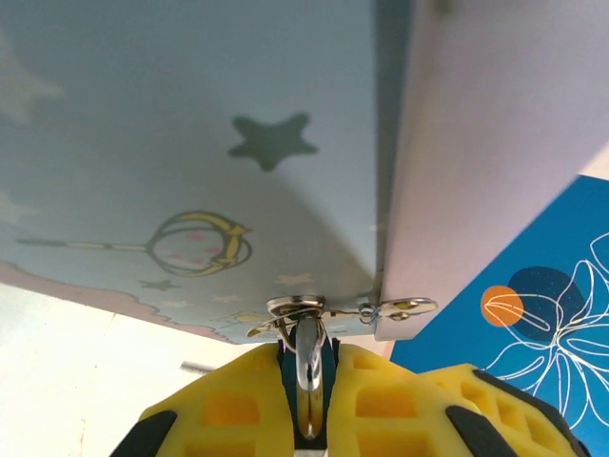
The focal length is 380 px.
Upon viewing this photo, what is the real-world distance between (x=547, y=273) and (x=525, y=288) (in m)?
0.039

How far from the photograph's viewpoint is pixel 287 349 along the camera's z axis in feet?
0.271

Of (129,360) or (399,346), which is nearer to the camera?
(129,360)

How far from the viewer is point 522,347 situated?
0.548 meters

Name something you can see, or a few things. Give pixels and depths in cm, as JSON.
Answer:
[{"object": "hasp", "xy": [303, 307], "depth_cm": 8.1}, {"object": "padlock", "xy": [309, 366], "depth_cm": 6.7}]

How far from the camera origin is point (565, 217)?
56.3cm

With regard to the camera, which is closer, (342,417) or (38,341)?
(342,417)

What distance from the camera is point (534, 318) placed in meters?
0.551

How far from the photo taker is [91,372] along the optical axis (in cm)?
15.5

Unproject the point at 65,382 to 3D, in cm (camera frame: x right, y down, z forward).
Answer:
(-9.2, 5.9, 14.3)

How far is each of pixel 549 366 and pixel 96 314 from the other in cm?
60.7

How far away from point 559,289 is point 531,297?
0.040 meters

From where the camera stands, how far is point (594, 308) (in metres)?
0.534

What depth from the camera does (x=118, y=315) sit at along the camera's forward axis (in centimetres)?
16.1

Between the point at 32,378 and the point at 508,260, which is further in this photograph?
the point at 508,260

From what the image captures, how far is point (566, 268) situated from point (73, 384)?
0.628m

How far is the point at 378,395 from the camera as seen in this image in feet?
0.230

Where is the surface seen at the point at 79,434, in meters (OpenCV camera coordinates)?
(-0.096, 0.088, 0.158)
